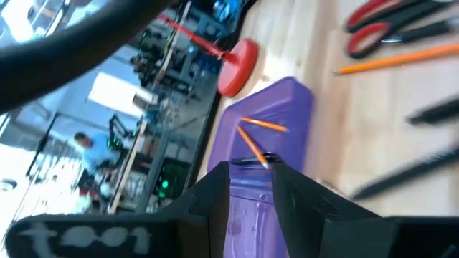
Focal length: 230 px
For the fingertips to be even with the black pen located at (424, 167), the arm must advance 5.2 centimetres.
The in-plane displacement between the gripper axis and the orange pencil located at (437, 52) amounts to 15.9 centimetres to the right and 5.2 centimetres up.
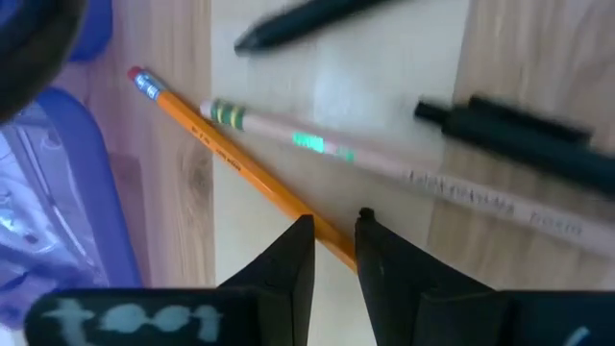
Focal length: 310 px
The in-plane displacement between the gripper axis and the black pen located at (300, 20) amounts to 1.3 centimetres to the left and 6.7 centimetres up.
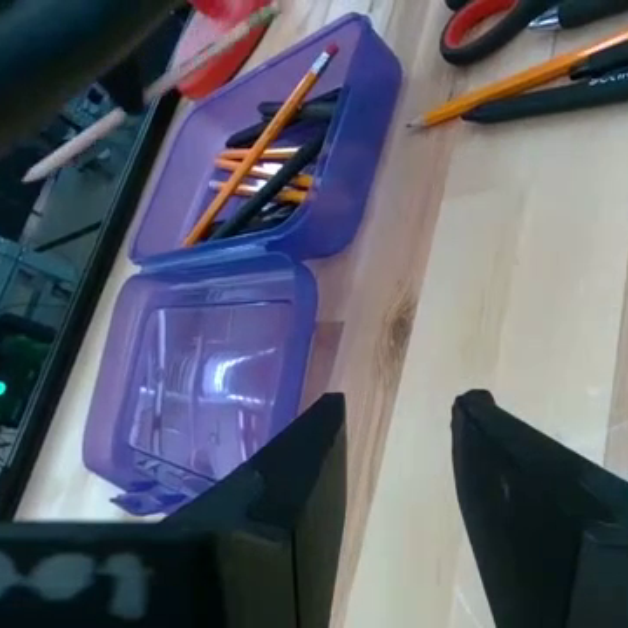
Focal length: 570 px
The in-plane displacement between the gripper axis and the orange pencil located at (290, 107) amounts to 4.8 centimetres to the left and 6.0 centimetres up.
